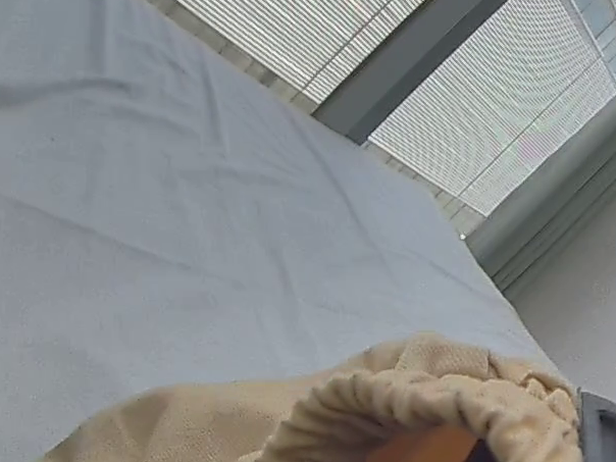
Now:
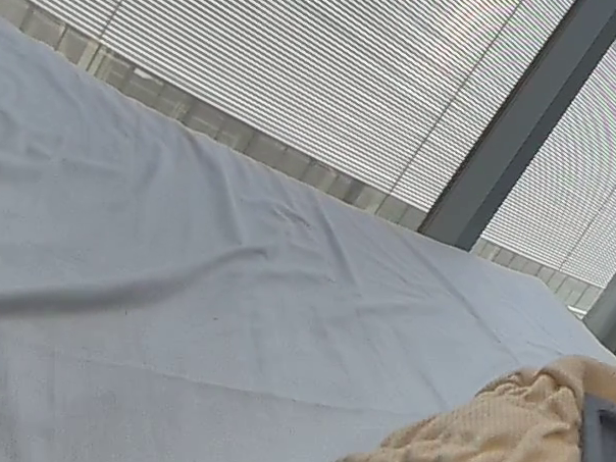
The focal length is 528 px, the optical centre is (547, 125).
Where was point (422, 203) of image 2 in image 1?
[321, 94]
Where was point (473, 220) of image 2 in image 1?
[367, 117]
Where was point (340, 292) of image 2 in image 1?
[202, 148]
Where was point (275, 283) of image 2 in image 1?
[132, 122]
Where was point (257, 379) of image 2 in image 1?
[80, 211]
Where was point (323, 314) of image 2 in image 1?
[176, 165]
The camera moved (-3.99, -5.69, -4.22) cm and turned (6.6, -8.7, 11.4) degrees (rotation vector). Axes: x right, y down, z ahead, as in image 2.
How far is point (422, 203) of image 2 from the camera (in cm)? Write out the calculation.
Match in image 1: (321, 94)
Lens distortion: too large to triangulate
Depth ≈ 150.4 cm
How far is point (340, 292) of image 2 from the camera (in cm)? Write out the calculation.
Match in image 1: (202, 148)
Lens distortion: too large to triangulate
Depth ≈ 75.4 cm
